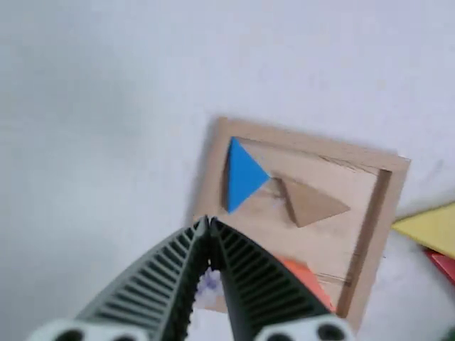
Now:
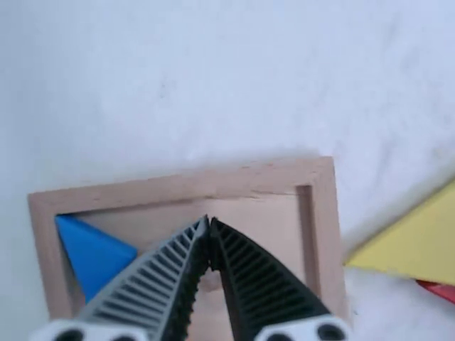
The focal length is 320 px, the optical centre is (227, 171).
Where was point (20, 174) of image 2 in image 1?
[211, 104]
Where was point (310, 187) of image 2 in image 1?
[390, 172]
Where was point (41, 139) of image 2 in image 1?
[233, 86]
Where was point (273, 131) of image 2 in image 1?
[378, 132]
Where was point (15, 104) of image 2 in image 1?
[225, 59]
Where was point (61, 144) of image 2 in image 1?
[245, 94]
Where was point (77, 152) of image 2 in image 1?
[252, 102]
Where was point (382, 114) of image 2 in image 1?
[444, 145]
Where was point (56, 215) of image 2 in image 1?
[232, 137]
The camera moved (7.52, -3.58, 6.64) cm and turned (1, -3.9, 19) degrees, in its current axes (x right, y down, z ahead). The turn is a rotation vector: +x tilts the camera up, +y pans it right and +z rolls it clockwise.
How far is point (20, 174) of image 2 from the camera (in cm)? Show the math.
Match in image 1: (211, 104)
Lens distortion: small
With the camera's turn undone = (211, 104) rotated by (-1, 3.9, -19) degrees = (213, 115)
Disparity in x = 213 - 20 = 193 px
Pixels from centre = 213 - 227 = -14 px
Depth = (focal length × move right - pixels from centre × move ahead) / disparity = (320 × 7.52 - (-14) × 6.64) / 193 = (2406.4 - (-92.96)) / 193 = 2499.36 / 193 = 13.0 cm
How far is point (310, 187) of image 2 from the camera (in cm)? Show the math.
Match in image 1: (390, 172)
Lens distortion: small
With the camera's turn undone = (390, 172) rotated by (-1, 3.9, -19) degrees = (410, 119)
Disparity in x = 410 - 310 = 100 px
Pixels from centre = 410 - 227 = 183 px
Depth = (focal length × move right - pixels from centre × move ahead) / disparity = (320 × 7.52 - 183 × 6.64) / 100 = (2406.4 - 1215.12) / 100 = 1191.28 / 100 = 11.9 cm
